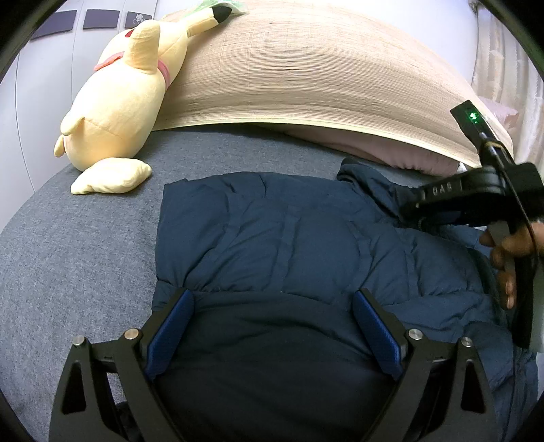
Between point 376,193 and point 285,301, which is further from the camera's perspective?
point 376,193

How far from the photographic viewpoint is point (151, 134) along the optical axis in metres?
0.336

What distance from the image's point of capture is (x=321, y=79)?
0.289 m

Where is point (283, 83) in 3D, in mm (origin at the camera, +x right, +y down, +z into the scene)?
(22, -264, 303)

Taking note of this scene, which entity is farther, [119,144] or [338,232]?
[119,144]

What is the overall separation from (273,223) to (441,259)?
0.144 meters

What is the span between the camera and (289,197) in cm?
17.5

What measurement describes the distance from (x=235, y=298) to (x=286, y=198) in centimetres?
9.7

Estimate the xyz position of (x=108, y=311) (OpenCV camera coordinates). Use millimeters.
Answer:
(-107, 52, 100)

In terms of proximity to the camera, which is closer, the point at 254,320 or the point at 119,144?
the point at 254,320

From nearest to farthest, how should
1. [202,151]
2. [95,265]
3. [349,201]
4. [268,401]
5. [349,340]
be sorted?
1. [268,401]
2. [349,340]
3. [95,265]
4. [349,201]
5. [202,151]

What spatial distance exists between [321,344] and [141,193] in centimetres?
21.9

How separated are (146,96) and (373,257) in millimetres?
312

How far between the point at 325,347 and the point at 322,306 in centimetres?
2.5

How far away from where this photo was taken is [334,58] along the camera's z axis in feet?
0.856

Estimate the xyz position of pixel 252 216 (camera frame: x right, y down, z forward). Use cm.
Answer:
(-1.3, -1.1, 14.9)

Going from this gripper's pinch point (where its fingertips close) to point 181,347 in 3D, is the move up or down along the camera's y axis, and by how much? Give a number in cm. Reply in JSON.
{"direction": "down", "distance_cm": 2.4}

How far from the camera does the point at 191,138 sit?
0.328 meters

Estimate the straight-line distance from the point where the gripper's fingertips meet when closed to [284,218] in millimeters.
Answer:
50

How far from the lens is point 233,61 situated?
0.283m

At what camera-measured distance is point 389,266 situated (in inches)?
5.04

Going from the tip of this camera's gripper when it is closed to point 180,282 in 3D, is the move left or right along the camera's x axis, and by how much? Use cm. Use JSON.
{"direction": "left", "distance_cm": 5.4}

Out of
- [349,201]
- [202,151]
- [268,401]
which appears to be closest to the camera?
[268,401]

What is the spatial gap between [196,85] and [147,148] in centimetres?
15.8

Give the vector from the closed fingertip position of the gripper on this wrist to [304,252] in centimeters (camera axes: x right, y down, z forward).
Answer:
(2.2, -2.2, 0.0)

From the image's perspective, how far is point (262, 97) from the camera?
323mm

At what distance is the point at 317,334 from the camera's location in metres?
0.097
